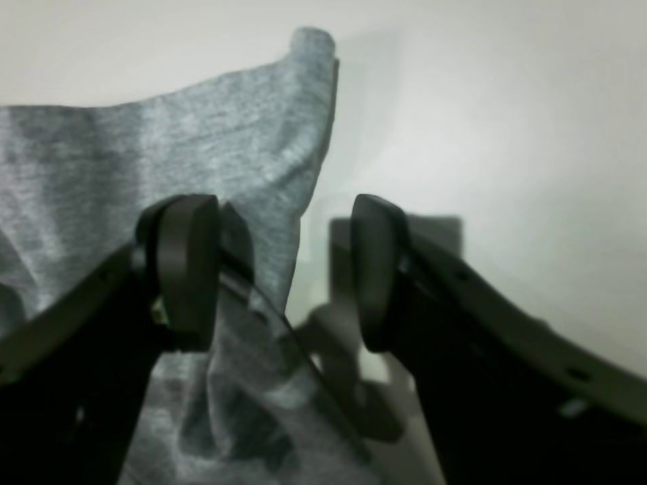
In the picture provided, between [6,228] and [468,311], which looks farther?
[6,228]

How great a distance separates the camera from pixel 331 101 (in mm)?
118

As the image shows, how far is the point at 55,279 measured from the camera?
12.5 centimetres

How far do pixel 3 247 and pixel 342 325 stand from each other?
0.128 metres

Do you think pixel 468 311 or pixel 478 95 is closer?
pixel 468 311

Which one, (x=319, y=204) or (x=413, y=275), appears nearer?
(x=413, y=275)

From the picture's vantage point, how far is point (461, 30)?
4.27 inches

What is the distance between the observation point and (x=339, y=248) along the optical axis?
0.410 feet

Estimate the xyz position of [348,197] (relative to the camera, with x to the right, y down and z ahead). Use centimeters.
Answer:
(0.8, -1.5, 12.2)

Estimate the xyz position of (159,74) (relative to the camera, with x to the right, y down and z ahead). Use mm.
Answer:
(-60, -61, 131)

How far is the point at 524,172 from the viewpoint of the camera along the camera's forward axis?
11.1 centimetres

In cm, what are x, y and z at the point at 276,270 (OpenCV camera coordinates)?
(-1.5, 0.9, 11.8)

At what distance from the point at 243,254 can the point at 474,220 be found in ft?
0.238

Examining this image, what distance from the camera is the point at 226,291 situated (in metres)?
0.117

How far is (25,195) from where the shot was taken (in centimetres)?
12.3

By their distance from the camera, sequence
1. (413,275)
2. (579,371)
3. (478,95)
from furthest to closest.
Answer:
(478,95) > (413,275) > (579,371)

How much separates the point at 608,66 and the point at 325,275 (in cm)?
9.9

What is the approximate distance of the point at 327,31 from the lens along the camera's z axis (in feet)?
0.385

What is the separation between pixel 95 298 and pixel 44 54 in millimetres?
128

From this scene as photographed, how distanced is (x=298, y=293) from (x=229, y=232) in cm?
3.1

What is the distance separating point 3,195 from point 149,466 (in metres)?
0.112

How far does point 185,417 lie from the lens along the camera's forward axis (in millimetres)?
126

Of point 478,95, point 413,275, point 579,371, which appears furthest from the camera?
point 478,95
